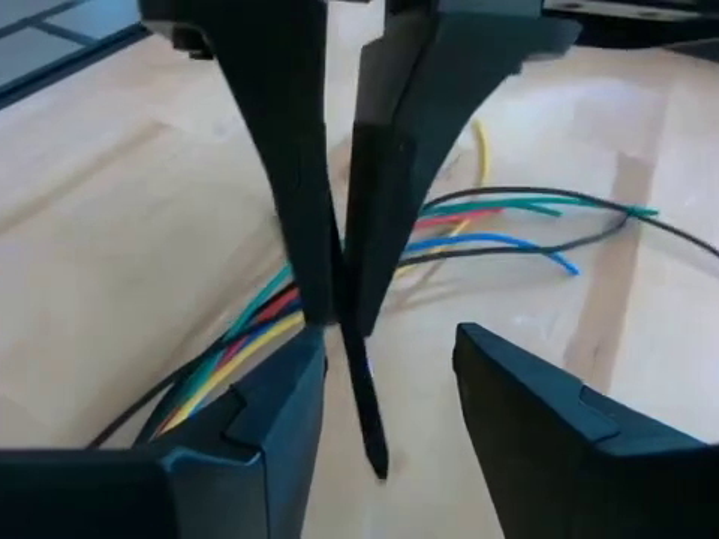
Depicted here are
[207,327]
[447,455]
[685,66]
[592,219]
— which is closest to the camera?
[447,455]

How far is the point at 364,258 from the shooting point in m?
0.113

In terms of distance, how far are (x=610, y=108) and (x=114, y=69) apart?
0.264 meters

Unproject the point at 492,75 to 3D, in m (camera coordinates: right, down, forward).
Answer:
(0.027, -0.039, 0.098)

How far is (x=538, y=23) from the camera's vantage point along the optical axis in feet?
0.309

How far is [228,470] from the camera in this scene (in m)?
0.044

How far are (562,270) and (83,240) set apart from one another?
0.575 feet

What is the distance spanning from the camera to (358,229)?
0.376 feet

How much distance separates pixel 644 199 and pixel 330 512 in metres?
0.181

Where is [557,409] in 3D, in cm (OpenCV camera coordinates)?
(2.8, 2.0, 6.8)

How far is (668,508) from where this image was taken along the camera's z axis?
1.82 inches

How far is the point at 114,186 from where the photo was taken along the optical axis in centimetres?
19.6

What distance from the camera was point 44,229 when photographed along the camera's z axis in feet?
0.584

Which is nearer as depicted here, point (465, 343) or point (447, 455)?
point (465, 343)

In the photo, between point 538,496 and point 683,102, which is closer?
point 538,496

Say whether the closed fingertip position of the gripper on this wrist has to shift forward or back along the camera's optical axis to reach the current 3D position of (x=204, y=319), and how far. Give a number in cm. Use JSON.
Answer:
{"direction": "forward", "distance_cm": 4.7}

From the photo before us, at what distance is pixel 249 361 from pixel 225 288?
3.0 centimetres

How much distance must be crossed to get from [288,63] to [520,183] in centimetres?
14.8

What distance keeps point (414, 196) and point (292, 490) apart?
66mm

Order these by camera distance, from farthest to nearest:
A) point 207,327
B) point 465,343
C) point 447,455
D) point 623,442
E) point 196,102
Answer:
point 196,102
point 207,327
point 447,455
point 465,343
point 623,442

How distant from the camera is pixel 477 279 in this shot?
17.4cm

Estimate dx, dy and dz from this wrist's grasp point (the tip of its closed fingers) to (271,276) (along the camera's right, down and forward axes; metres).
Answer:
(-0.042, -0.016, 0.061)

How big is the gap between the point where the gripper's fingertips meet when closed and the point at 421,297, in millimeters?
60

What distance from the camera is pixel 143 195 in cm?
19.3

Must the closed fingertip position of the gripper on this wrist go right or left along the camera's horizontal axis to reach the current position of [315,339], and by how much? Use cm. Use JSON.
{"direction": "left", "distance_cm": 2.0}

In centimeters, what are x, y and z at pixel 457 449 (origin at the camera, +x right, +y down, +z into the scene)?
(2.7, 4.9, 13.3)
